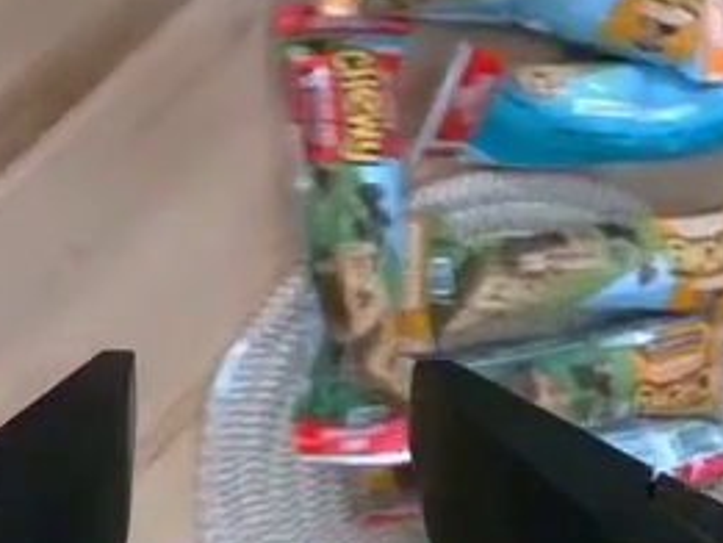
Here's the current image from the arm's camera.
Which one is more in the foreground, the spot at pixel x=42, y=538 or the bars seen at x=505, y=128? the spot at pixel x=42, y=538
Work out how far the spot at pixel x=245, y=153 is from the camera's viewpoint. (in millimetres) 265 mm
The spot at pixel x=472, y=54 — depth? (in millimetres) 260 mm
